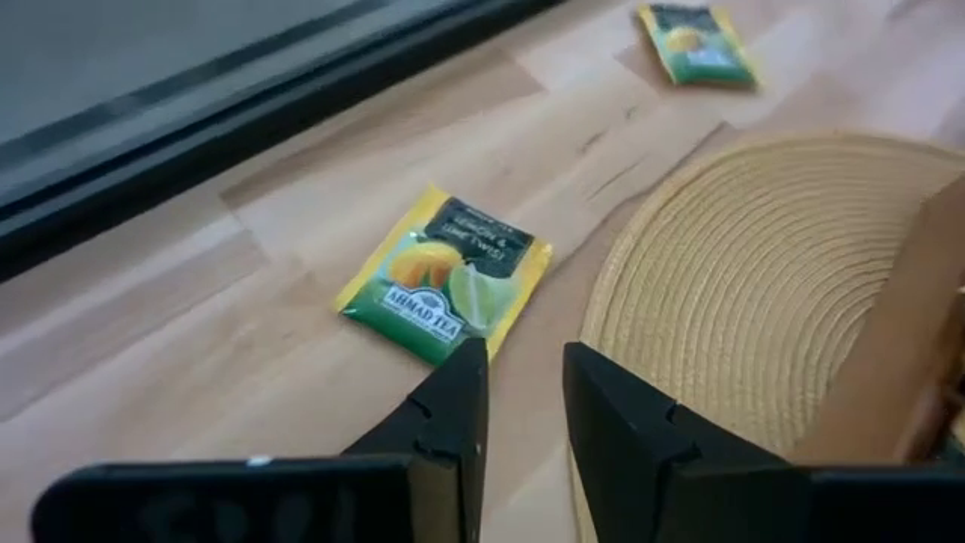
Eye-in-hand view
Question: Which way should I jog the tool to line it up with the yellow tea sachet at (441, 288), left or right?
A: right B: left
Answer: B

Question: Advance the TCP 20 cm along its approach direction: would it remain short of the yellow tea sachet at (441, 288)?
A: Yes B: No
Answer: B

